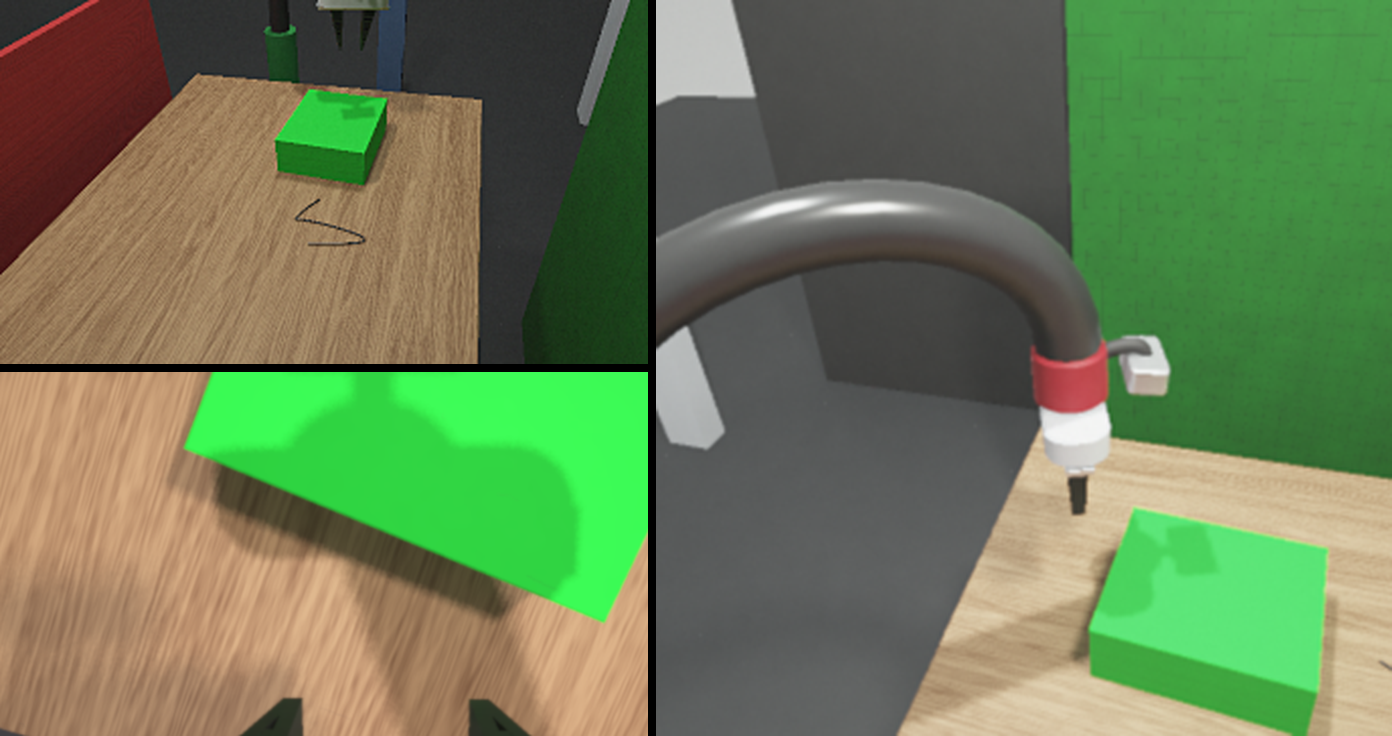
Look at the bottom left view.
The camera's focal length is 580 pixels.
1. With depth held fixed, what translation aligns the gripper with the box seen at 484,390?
The horizontal and vertical correction to target the box seen at 484,390 is 34 millimetres to the right and 84 millimetres up.
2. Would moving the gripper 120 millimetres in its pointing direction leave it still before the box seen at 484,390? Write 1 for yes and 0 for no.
0
